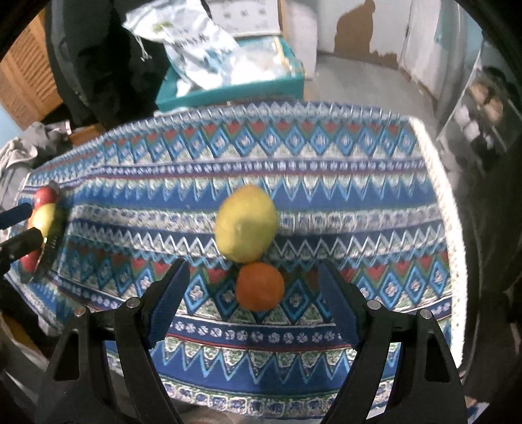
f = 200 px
Where in the image can you see the patterned table?
(x=326, y=183)
Point to the yellow pear.
(x=246, y=223)
